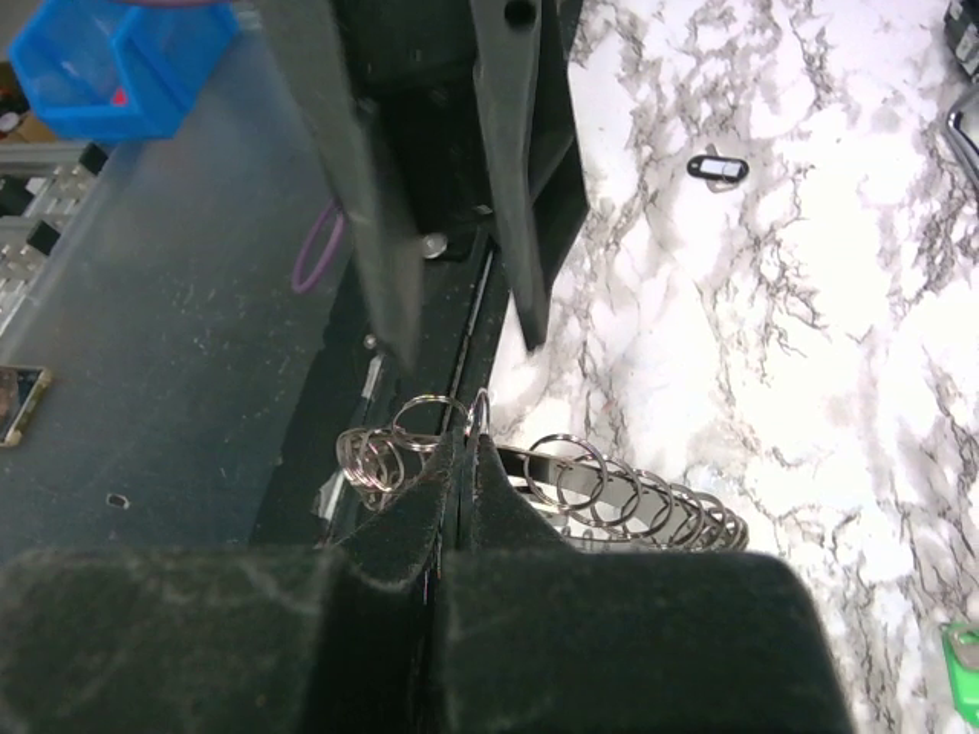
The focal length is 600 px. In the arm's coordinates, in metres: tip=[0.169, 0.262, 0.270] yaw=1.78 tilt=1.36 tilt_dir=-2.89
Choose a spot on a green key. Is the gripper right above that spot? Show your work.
Green key: pixel (956, 646)
Going straight down, the gripper lands at: (575, 589)
Offset right in the image ≈ 0.198 m
Offset up in the image ≈ -0.038 m
Image right, in the arm's axes = (cos(yaw), sin(yaw)) = (cos(1.78), sin(1.78)) = (-0.208, 0.978)
Image up, in the arm's axes = (-sin(yaw), cos(yaw)) = (-0.978, -0.208)
Move = offset right × image right + offset up × image up = 0.198 × (-0.208, 0.978) + (-0.038) × (-0.978, -0.208) = (-0.004, 0.202) m
New position = tip + move = (0.169, 0.262) + (-0.004, 0.202) = (0.165, 0.464) m
Distance to move = √((-0.004)² + 0.202²) = 0.202 m
Lined up (within 0.02 m)? 0.202 ≥ 0.02, so no
